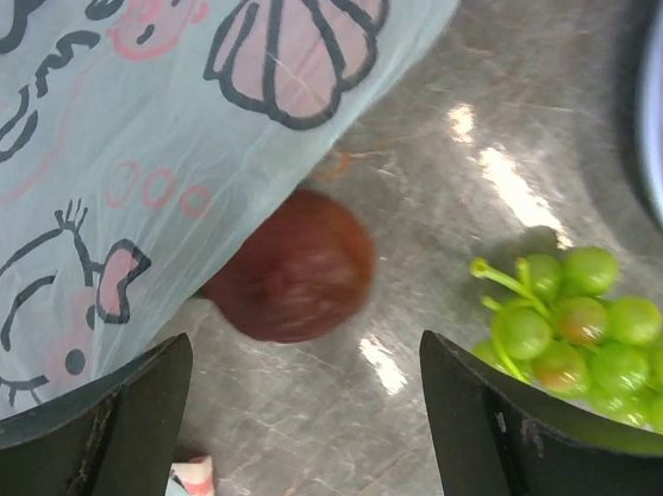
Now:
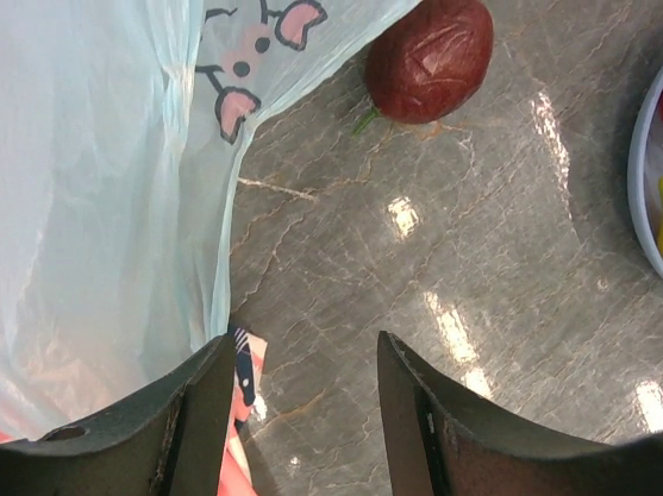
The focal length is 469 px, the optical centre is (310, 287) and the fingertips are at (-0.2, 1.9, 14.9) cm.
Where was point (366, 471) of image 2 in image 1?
out of view
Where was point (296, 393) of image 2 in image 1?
[265, 490]
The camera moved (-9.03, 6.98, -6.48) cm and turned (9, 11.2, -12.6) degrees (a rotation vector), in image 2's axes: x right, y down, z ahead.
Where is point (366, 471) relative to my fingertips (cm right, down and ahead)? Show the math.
Match in image 1: out of view, so can't triangulate
Depth ~ 29.9 cm
Right of the camera = (x - centre x) * depth / focal length = (366 - 310) * 29.9 / 469 = 3.6 cm
Down from the camera = (y - centre y) * depth / focal length = (471 - 287) * 29.9 / 469 = 11.7 cm
From the fingertips = (right, down, depth) - fingertips = (3.6, 11.7, 29.9) - (-0.2, 1.9, 14.9) = (3.8, 9.8, 15.0) cm
Between the fingers? no
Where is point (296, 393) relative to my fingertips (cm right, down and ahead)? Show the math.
Match in image 1: (265, 490)
Lens distortion: small
Without the rotation = (265, 490) rotated by (-9, -11.2, 12.6) degrees = (102, 570)
Parallax in x = 102 - 296 = -194 px
Pixels from centre = 102 - 310 = -208 px
Depth = (focal length * move right - pixels from centre * move ahead) / parallax = (469 * (-9.03) - (-208) * (-6.48)) / (-194) = (-4235.07 - 1347.84) / (-194) = -5582.91 / (-194) = 28.8 cm
Right of the camera = (x - centre x) * depth / focal length = (296 - 310) * 28.8 / 469 = -0.9 cm
Down from the camera = (y - centre y) * depth / focal length = (393 - 287) * 28.8 / 469 = 6.5 cm
From the fingertips = (right, down, depth) - fingertips = (-0.9, 6.5, 28.8) - (-0.2, 1.9, 14.9) = (-0.7, 4.6, 13.9) cm
Between the fingers? no
